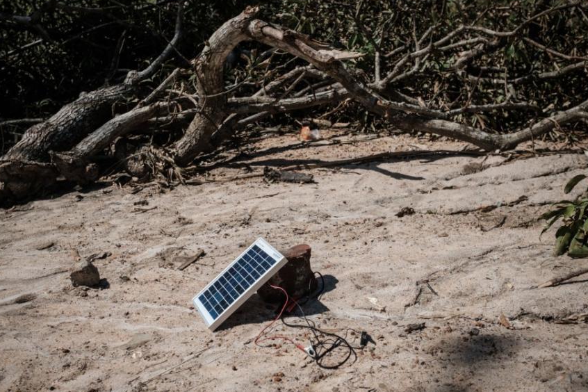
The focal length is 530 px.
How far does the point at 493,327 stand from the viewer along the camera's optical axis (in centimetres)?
247

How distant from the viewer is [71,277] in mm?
3126

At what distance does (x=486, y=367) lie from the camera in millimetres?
2183

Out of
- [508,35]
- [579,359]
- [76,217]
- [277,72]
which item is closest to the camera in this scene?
[579,359]

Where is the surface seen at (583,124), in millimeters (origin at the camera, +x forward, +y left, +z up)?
(5411, -2914, 724)

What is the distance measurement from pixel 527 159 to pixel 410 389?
307cm

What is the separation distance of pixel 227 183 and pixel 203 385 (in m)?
2.70

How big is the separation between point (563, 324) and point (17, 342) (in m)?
2.63

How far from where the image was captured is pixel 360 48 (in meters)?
5.77

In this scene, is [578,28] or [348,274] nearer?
[348,274]

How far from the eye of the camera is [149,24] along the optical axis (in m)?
6.18

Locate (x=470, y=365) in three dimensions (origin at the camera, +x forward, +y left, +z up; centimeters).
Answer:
(220, -73, -70)

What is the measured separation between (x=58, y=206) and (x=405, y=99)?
3419mm

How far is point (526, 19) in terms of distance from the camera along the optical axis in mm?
5348

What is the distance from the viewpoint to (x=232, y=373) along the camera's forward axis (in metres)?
2.27

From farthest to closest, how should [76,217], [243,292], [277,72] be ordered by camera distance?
[277,72], [76,217], [243,292]

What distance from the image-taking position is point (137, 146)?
5348mm

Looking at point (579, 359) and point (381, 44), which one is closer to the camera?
point (579, 359)

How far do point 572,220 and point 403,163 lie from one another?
196cm

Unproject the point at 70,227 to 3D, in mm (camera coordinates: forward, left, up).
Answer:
(4111, 1752, -248)

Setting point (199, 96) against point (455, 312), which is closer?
point (455, 312)

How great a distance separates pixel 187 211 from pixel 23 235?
4.10 feet

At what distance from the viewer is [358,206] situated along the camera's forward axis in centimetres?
400
